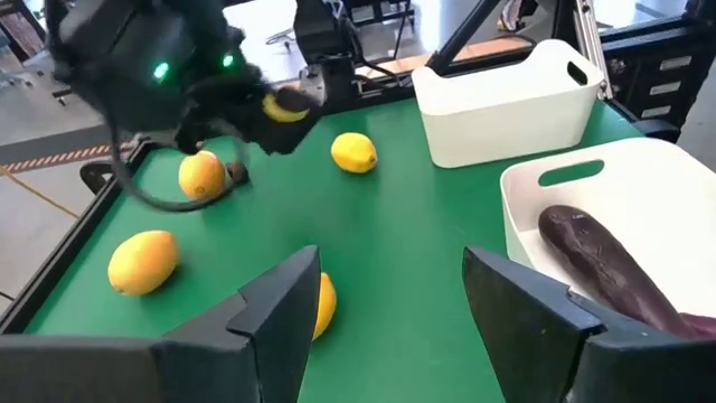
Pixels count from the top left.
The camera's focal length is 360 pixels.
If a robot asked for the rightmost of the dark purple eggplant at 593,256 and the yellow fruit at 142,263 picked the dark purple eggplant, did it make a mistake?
No.
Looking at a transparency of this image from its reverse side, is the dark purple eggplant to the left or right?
Left.
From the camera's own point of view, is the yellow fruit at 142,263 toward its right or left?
Left.
